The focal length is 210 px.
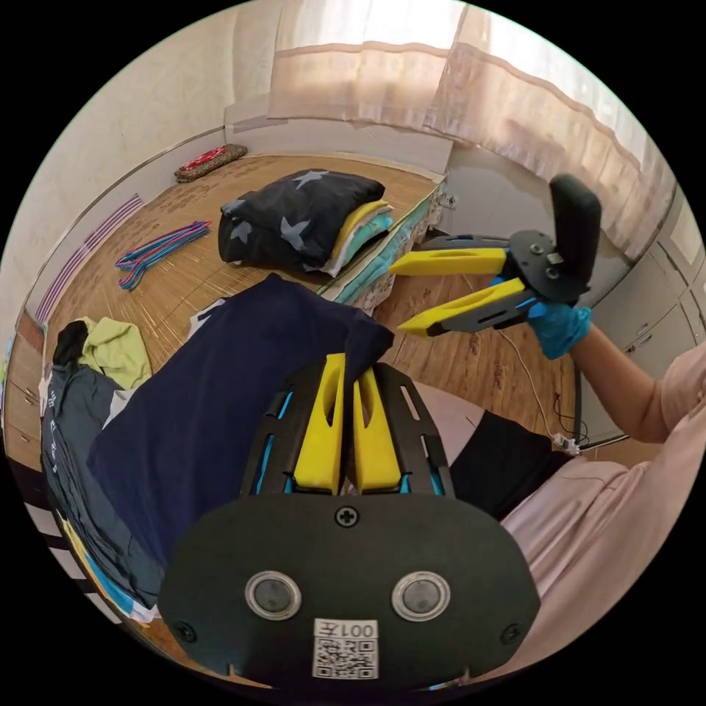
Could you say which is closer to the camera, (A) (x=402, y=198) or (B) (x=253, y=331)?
(B) (x=253, y=331)

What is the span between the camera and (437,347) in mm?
963

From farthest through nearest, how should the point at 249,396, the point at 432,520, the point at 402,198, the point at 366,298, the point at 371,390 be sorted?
1. the point at 402,198
2. the point at 366,298
3. the point at 249,396
4. the point at 371,390
5. the point at 432,520

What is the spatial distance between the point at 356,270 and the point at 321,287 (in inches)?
3.81

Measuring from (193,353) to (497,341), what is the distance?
1.286 meters

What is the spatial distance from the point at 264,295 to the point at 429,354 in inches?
31.53

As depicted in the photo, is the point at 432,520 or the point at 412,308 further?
the point at 412,308

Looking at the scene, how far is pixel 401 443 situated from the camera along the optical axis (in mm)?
73

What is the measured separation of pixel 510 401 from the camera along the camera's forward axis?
2.807 feet

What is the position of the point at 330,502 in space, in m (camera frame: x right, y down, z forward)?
(-0.007, 0.040, 0.049)

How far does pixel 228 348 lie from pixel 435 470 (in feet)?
1.024

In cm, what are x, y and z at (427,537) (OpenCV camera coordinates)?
(1.9, 4.7, 4.0)

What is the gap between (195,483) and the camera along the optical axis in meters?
0.190

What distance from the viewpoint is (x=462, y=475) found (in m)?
0.178

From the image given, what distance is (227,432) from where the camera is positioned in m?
0.229

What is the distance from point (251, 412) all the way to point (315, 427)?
8.28 inches

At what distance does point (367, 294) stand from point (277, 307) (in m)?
0.263

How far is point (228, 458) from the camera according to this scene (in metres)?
0.218

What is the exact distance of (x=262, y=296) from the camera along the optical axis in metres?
0.328

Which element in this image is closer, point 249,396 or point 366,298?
point 249,396

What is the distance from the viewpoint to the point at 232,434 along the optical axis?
0.229 metres

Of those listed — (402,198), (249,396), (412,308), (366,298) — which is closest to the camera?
(249,396)

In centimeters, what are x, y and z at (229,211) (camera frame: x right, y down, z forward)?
(-25.6, -29.1, 30.4)
